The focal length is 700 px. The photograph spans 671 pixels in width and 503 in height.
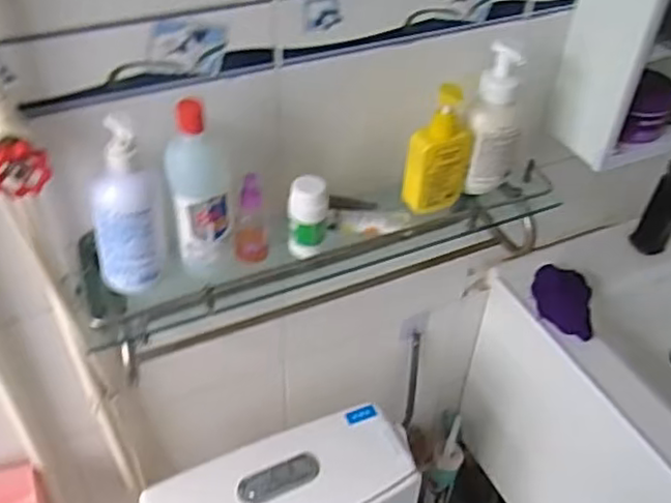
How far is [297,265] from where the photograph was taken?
0.81 meters

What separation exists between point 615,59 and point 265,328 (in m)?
0.61

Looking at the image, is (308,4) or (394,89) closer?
(308,4)

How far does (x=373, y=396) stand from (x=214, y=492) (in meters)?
0.38

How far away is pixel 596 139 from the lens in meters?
0.92

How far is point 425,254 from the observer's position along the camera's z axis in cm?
93.8

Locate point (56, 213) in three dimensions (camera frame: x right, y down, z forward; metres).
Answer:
(-0.294, -0.040, 0.738)

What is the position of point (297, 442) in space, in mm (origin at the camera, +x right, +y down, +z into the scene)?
(-54, 273, 1001)

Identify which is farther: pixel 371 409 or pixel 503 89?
pixel 371 409

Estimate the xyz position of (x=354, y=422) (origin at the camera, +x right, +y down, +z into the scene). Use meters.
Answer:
(0.028, 0.251, 1.024)

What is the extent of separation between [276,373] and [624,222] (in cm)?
66.6

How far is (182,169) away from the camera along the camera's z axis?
2.264 feet

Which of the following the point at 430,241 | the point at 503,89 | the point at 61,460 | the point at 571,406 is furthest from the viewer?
the point at 571,406

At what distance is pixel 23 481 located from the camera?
101.9 cm

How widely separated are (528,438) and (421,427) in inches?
9.52

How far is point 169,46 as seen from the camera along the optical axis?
0.68m

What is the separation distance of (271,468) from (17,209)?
49.5cm

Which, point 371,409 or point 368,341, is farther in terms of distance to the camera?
point 368,341

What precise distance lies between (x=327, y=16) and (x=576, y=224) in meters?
0.67

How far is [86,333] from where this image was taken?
0.83 meters

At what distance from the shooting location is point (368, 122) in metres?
0.93

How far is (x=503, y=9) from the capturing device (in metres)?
0.83

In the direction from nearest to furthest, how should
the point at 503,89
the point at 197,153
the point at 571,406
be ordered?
the point at 197,153
the point at 503,89
the point at 571,406
